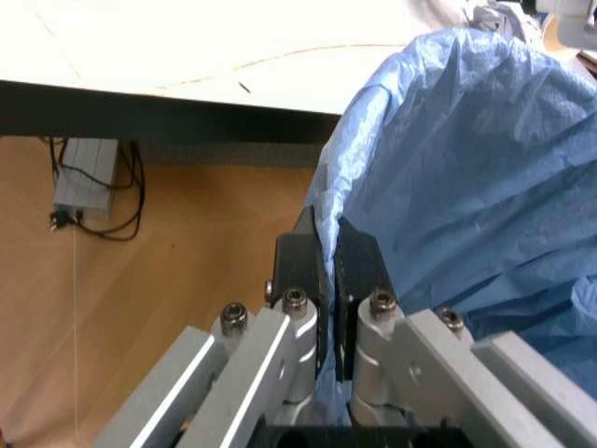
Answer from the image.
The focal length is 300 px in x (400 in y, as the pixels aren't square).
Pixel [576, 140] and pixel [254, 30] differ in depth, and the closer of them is pixel [576, 140].
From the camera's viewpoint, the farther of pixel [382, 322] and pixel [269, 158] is pixel [269, 158].
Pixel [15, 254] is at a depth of 77 cm.
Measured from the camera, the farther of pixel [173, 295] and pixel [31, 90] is pixel [173, 295].
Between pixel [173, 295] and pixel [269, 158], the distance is 56 cm.
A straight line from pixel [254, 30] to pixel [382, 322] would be 23 cm long.
